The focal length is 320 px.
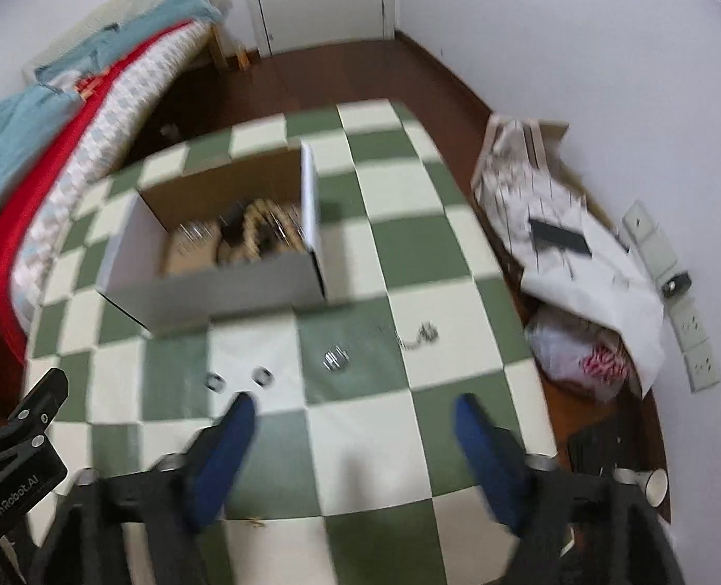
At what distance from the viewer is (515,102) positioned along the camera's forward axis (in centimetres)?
90.0

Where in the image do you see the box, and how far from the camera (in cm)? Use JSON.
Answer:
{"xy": [222, 287], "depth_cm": 22.1}

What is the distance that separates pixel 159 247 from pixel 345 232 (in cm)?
19.9

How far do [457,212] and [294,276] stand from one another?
0.18 metres

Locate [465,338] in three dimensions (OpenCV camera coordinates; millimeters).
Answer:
(83, 35, 242)

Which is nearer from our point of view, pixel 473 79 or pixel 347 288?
pixel 347 288

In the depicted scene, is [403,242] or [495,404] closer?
[495,404]

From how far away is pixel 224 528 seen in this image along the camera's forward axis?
6.84 inches

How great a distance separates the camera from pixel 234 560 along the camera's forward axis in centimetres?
16.1

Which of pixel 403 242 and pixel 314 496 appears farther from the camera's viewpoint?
pixel 403 242

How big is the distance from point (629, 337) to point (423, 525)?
1.616 feet

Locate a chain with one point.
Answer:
(429, 333)

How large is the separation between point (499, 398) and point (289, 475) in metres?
0.17

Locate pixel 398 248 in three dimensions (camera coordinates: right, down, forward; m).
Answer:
(0.034, -0.040, 0.286)

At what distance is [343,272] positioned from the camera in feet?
0.90

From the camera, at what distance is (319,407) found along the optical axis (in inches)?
8.69

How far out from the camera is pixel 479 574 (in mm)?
150

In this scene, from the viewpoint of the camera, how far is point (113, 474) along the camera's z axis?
0.615 feet

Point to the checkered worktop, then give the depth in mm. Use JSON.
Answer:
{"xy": [357, 459], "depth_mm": 201}

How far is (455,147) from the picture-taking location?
1.07 metres
